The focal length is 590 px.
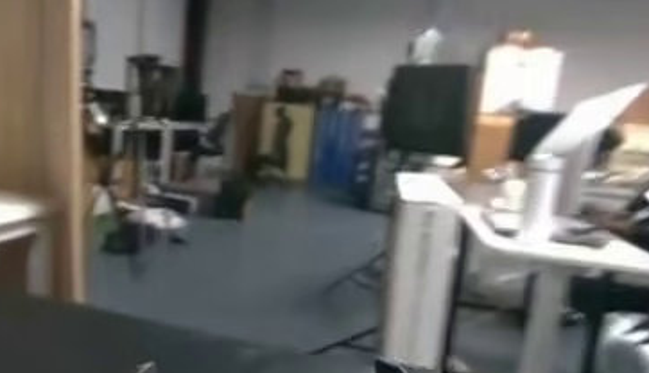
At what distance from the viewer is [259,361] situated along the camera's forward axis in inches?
23.18

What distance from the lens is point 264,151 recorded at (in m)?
7.657

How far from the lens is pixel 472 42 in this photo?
7.814 metres

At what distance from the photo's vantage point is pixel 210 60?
7781 millimetres

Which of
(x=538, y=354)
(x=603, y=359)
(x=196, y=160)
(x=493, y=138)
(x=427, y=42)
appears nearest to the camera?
(x=538, y=354)

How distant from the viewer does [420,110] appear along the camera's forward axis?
7.355 feet

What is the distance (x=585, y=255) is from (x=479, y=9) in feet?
23.017

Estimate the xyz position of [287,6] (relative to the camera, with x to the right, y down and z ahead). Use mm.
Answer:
(-511, -2313, 7831)

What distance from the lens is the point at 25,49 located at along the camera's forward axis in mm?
1532

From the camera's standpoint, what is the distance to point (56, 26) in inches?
53.95

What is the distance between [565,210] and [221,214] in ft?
11.831

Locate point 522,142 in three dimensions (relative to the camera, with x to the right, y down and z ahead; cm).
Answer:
(102.2, -22.1, 330.9)

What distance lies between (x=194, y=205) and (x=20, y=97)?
3.795 m

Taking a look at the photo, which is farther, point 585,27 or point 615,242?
point 585,27

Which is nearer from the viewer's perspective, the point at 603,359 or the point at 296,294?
the point at 603,359

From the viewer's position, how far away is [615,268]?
1.272 m

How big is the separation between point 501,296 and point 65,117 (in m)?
2.993

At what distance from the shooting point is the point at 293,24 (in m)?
7.852

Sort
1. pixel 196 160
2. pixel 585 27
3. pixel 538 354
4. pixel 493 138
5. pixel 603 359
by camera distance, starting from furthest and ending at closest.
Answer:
pixel 585 27
pixel 196 160
pixel 493 138
pixel 603 359
pixel 538 354

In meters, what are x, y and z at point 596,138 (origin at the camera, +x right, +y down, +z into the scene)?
(0.941, -0.160, 2.246)

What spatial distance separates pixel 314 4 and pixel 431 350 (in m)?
7.076

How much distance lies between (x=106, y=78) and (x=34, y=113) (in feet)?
16.230

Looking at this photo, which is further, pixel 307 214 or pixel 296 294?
pixel 307 214
